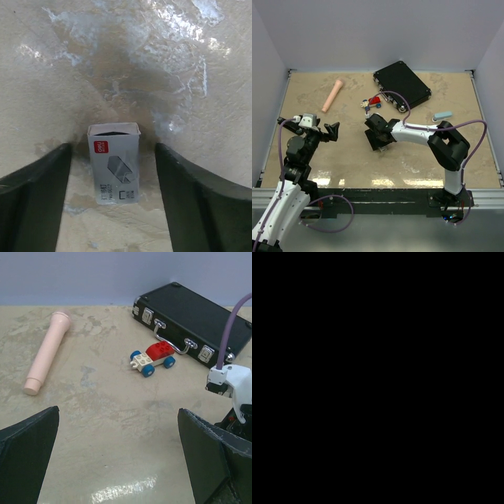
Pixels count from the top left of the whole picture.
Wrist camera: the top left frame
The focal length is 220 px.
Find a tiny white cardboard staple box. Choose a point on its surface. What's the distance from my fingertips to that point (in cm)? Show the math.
Where the fingertips would meet: at (112, 148), depth ≈ 14.9 cm
Tiny white cardboard staple box: at (113, 163), depth ≈ 13.7 cm
Ahead = object depth − fingertip depth = 13.7 − 14.9 = -1.2 cm
Right of the fingertips ≈ 0.1 cm
Down from the fingertips ≈ 0.8 cm
Distance = √(ahead² + right² + down²) = √((-1.2)² + 0.1² + 0.8²) = 1.4 cm
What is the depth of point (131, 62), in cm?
12.7
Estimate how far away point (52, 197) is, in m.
0.107
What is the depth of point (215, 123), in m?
0.143
